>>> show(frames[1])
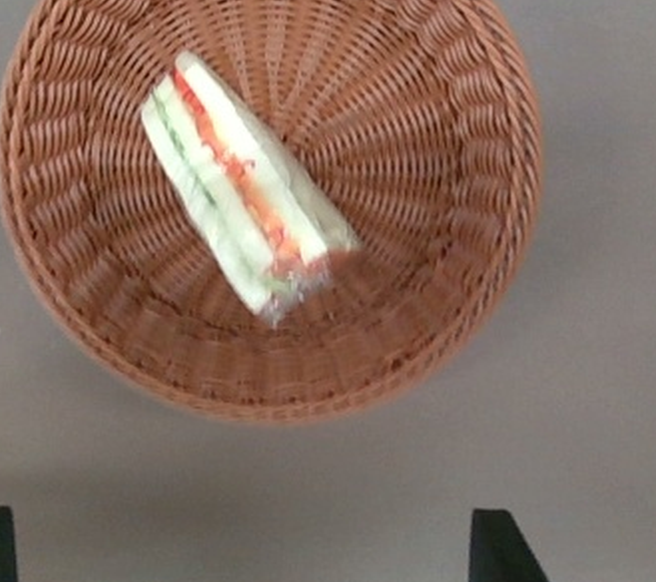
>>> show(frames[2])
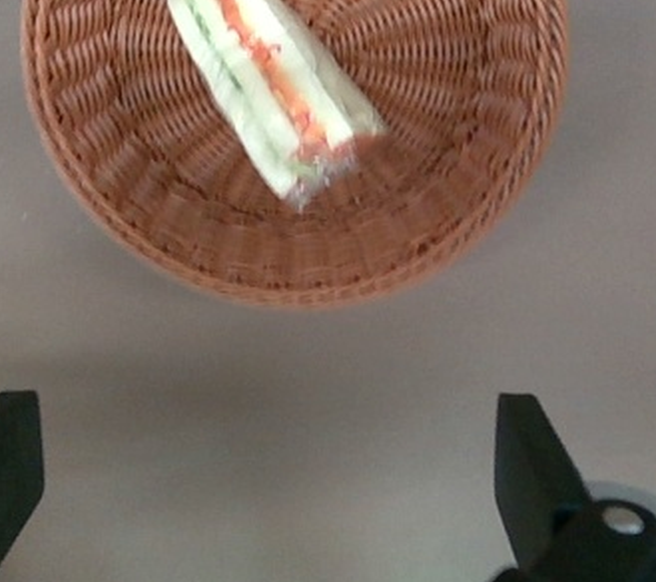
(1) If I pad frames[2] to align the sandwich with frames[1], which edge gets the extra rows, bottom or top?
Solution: top
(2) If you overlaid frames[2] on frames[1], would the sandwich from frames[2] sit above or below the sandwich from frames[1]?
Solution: above
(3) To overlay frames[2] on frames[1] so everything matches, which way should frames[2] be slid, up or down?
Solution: down
